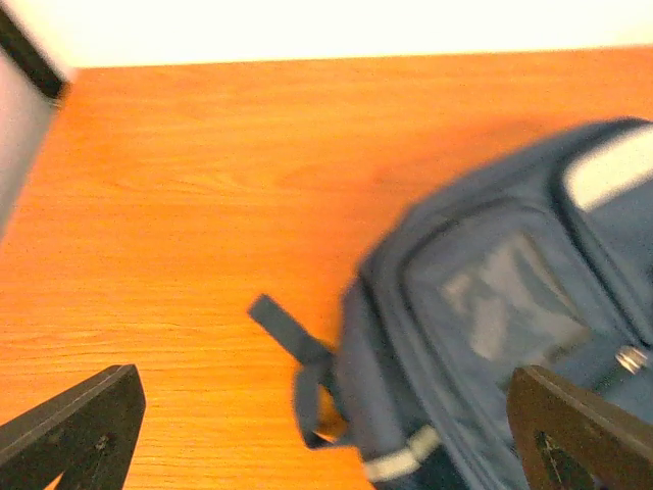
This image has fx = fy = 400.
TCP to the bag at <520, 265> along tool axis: 16.5cm
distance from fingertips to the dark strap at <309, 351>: 27.2cm
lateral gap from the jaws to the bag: right: 13.1cm
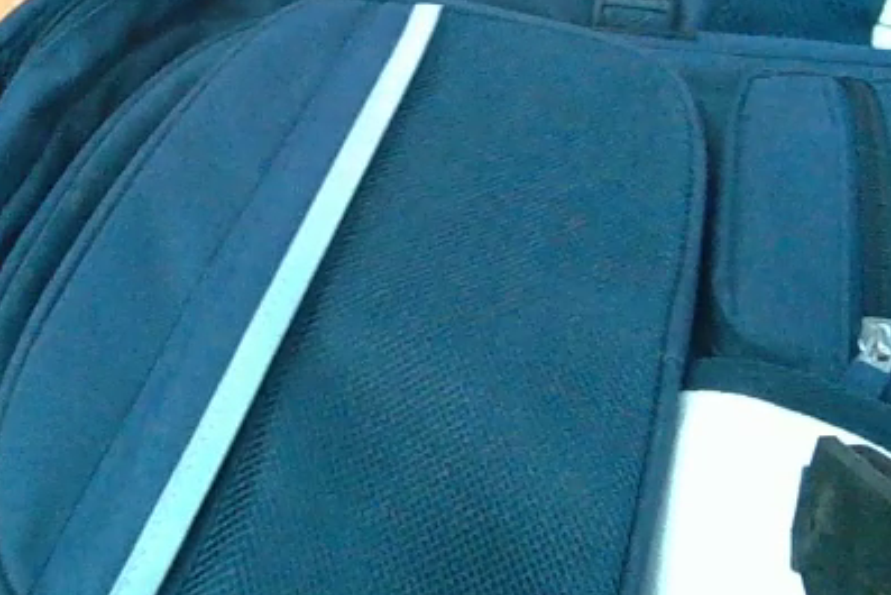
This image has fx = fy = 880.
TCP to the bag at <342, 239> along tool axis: 14.3cm
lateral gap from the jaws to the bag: left: 1.4cm
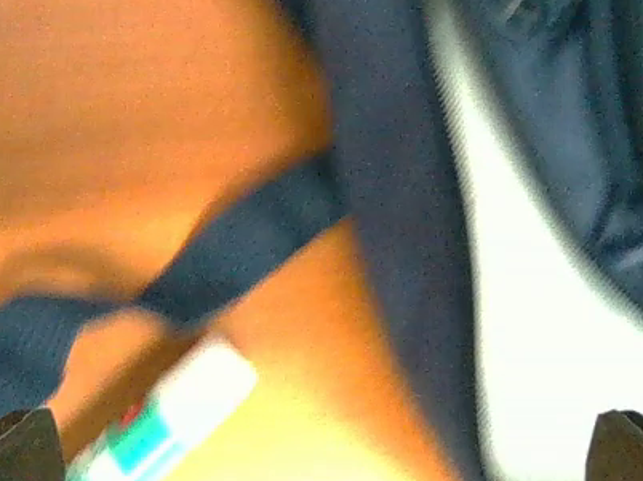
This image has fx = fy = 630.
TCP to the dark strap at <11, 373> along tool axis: 5.5cm
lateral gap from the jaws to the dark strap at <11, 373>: left: 8.0cm
